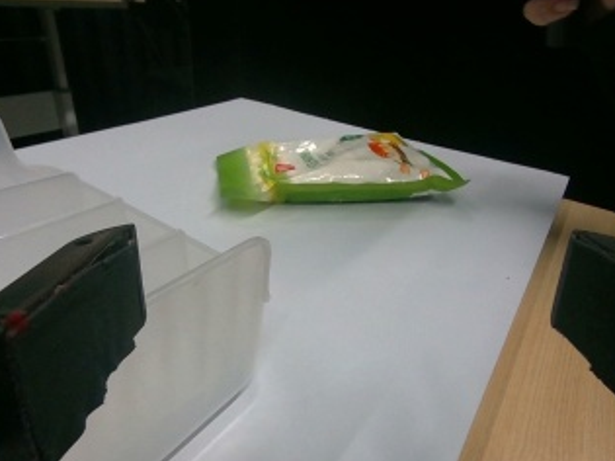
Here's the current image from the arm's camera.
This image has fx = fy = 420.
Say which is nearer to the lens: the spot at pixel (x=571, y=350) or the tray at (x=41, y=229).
tray at (x=41, y=229)
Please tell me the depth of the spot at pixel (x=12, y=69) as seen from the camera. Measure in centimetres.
167.3
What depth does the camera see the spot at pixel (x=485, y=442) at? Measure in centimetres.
20.1
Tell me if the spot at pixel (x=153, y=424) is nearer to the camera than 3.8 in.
no
